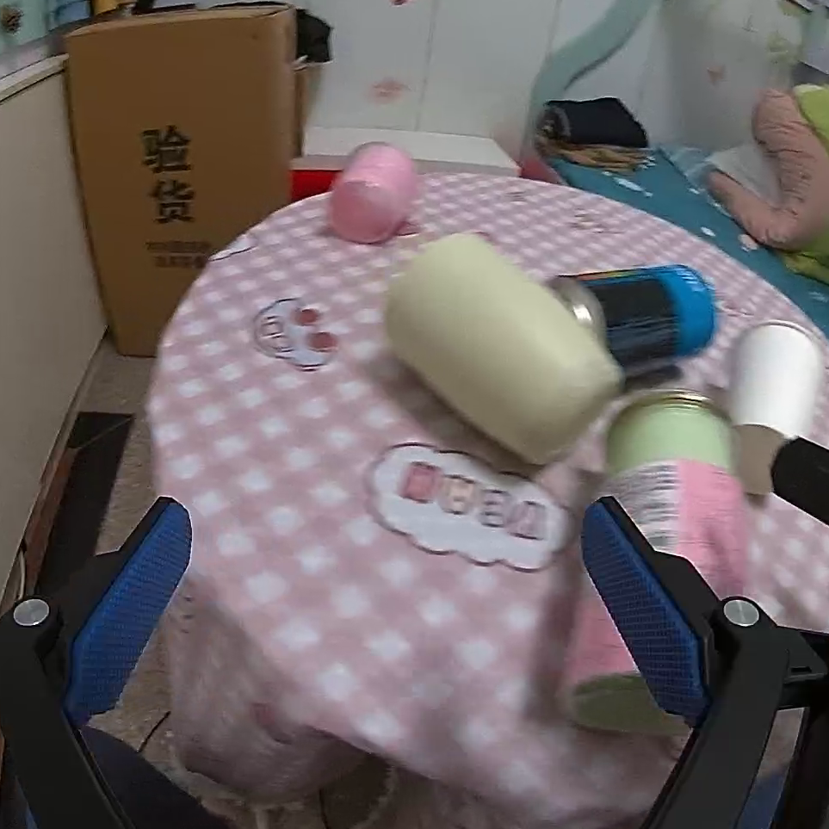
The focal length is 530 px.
From the image, the width of the pink cup at (373, 196) is estimated at 5.9 centimeters.
Between the cardboard box at (181, 102) and the pink cup at (373, 196), the distance is 72.7 centimeters.
